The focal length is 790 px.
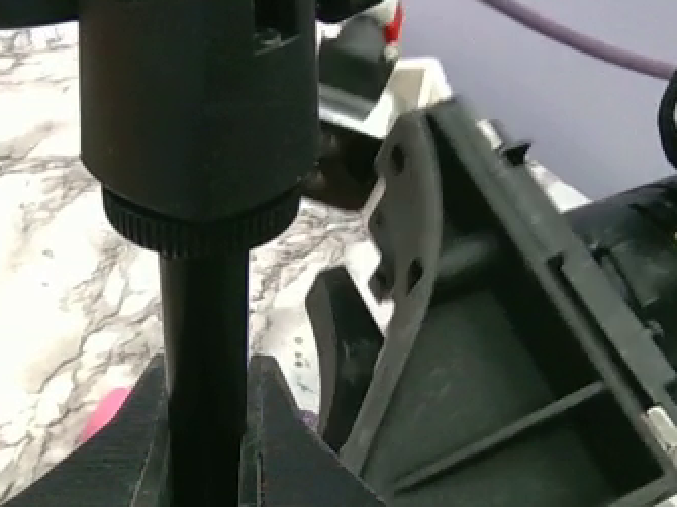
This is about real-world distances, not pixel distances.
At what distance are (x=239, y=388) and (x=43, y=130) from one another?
512 mm

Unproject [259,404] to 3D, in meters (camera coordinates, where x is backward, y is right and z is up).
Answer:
(-0.113, -0.011, -0.022)

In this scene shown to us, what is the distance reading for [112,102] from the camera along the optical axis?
0.230 ft

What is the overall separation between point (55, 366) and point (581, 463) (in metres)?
0.33

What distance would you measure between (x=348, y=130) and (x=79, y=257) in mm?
296

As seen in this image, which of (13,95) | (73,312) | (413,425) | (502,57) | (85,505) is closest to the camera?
(85,505)

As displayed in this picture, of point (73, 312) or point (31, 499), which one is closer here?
point (31, 499)

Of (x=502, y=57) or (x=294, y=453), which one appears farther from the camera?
(x=502, y=57)

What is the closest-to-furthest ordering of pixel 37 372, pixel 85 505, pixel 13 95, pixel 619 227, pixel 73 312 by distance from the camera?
pixel 85 505, pixel 619 227, pixel 37 372, pixel 73 312, pixel 13 95

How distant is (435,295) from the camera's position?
0.18 m

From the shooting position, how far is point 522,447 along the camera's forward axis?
168 millimetres

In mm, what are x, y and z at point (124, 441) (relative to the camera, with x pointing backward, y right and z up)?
(-97, -27, -24)

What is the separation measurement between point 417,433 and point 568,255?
0.05 meters

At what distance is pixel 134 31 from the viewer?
0.215 feet

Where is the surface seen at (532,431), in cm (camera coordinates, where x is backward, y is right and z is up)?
(-16.8, 4.0, -3.7)

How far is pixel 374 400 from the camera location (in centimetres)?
17.0

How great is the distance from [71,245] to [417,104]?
320mm

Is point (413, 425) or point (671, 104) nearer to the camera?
point (413, 425)

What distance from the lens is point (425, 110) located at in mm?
194

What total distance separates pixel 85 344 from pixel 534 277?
330 millimetres

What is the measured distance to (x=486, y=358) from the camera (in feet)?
0.58

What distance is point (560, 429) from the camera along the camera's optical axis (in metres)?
0.17

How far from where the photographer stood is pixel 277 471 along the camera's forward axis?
0.292 ft
